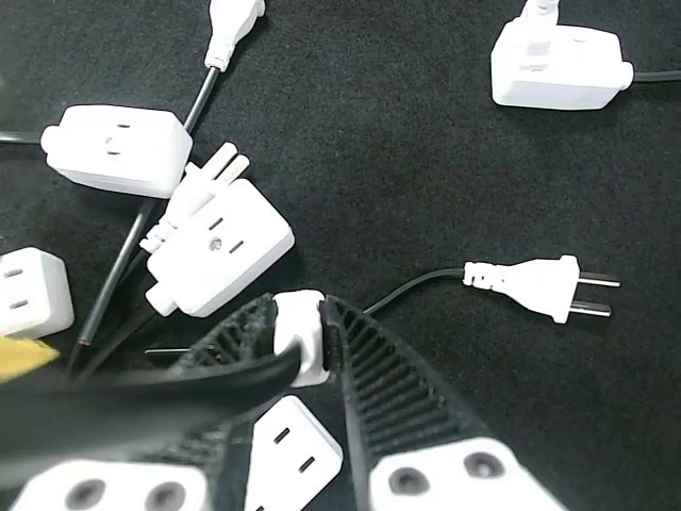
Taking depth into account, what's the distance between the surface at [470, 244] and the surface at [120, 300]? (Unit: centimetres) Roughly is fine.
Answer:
14 cm
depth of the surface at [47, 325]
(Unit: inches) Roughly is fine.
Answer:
7 in
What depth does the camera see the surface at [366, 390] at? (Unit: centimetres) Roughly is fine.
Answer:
10 cm
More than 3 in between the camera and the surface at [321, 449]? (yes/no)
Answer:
Yes
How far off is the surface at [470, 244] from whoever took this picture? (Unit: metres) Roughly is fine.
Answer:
0.19 m
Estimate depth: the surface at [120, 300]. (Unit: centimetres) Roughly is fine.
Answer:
19 cm
